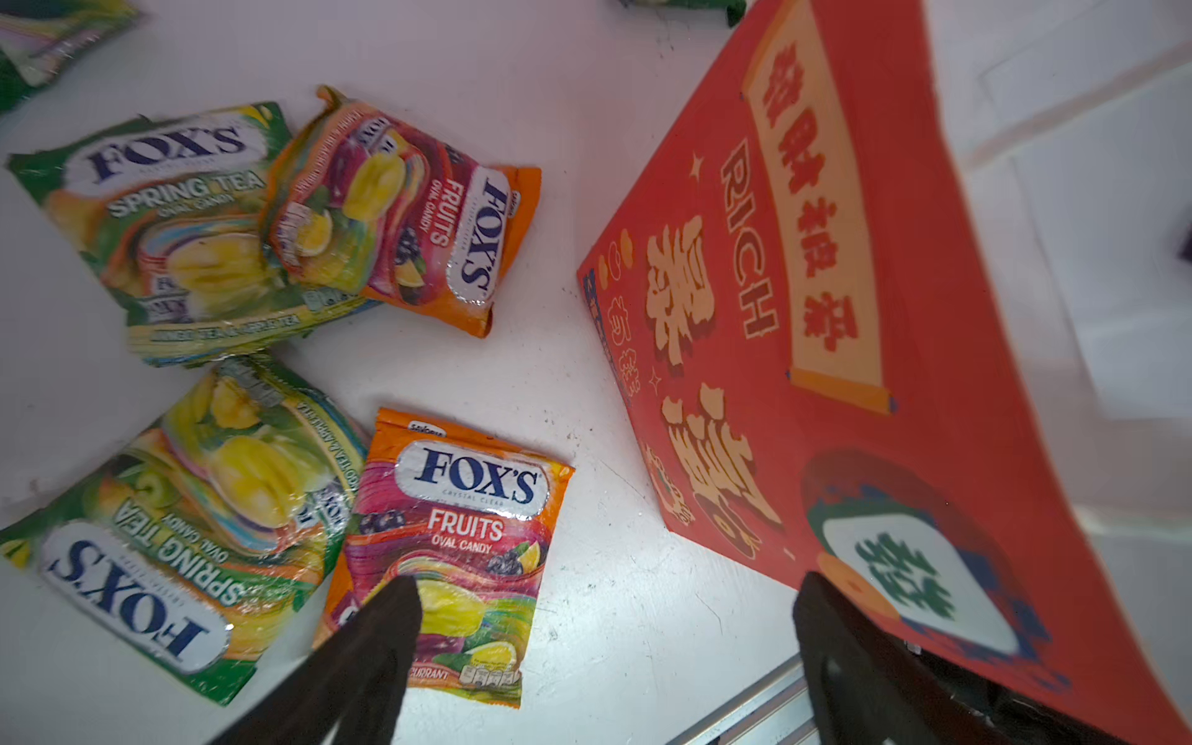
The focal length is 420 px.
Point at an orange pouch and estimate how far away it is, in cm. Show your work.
Location: (458, 536)
Edges: (348, 530), (540, 585)
Apparent size = √((540 - 348)² + (585 - 530)²) = 200 px
Actual size ≈ 12.1 cm
Depth = focal length × actual size / apparent size = 420 × 12.1 / 200 = 25.4 cm
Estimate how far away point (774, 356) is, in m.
0.133
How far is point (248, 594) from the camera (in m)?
0.227
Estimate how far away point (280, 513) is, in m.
0.235
